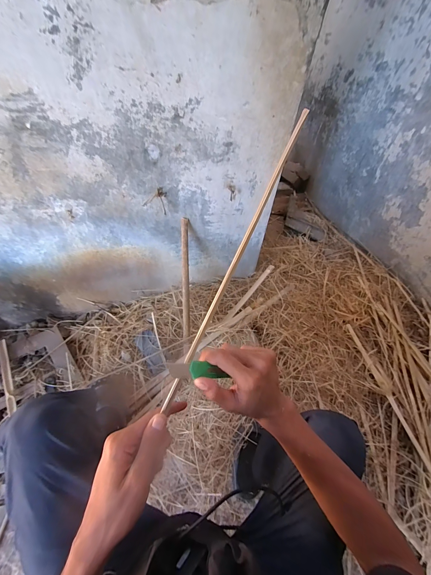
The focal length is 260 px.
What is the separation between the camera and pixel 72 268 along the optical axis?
0.977 metres

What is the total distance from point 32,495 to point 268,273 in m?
1.028

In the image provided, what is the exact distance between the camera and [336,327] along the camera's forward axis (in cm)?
108.3

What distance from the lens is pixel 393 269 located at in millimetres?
1281

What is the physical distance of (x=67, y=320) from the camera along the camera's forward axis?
3.636 ft

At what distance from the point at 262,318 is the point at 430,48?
1.236 m

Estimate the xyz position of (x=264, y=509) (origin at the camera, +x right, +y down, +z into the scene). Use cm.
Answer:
(8.4, 38.6, 45.0)

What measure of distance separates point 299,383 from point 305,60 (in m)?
0.958

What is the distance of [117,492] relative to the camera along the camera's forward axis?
0.265 metres

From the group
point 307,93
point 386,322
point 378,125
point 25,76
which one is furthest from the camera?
point 307,93

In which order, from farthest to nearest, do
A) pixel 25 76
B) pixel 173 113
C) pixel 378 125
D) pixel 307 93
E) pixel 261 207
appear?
pixel 307 93 > pixel 378 125 > pixel 173 113 > pixel 25 76 > pixel 261 207

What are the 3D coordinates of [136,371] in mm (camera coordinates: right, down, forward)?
(-297, 316, 974)

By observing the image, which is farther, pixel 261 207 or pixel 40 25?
pixel 40 25

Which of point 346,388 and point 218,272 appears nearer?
point 346,388

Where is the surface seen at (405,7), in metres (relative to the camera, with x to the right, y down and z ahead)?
(0.780, -1.150, 1.065)

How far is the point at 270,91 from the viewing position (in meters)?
0.695

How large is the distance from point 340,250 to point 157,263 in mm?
1020

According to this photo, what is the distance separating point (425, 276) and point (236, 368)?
1225 millimetres

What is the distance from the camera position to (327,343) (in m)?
1.048

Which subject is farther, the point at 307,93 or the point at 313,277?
the point at 307,93

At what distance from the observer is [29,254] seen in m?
0.884

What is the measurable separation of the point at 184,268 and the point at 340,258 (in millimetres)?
899

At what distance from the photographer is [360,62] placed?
130.1cm
